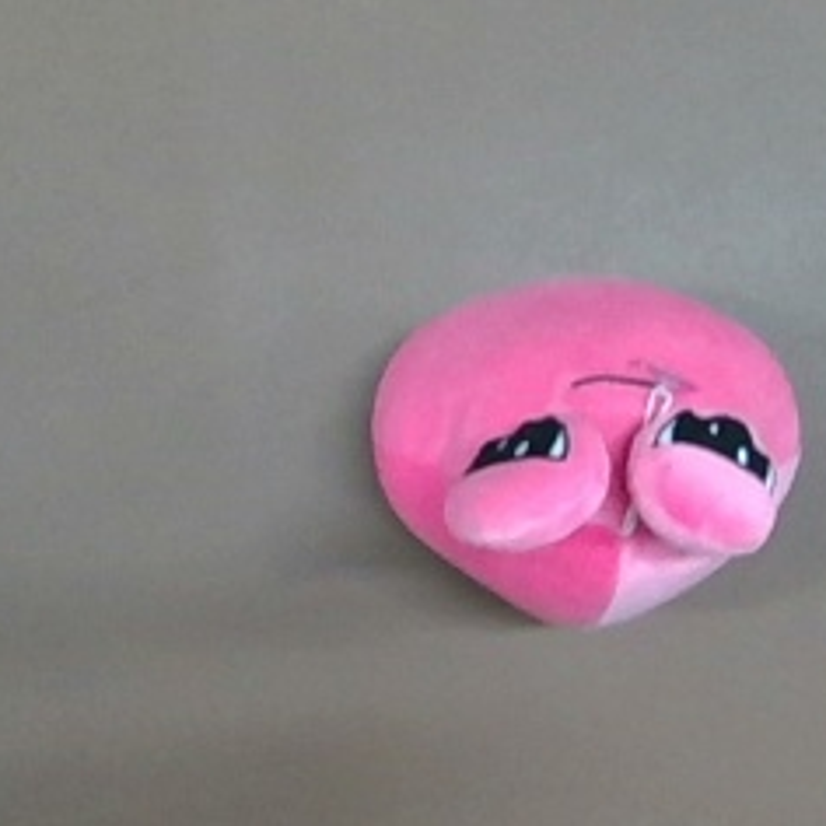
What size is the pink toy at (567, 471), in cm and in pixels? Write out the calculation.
Real size ≈ 14.4 cm
Endpoints: (505, 596), (659, 289)
Size in the image = √((659 − 505)² + (596 − 289)²) = 343 px
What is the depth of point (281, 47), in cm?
65.0
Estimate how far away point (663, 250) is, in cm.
66.2
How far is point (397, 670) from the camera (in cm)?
67.6
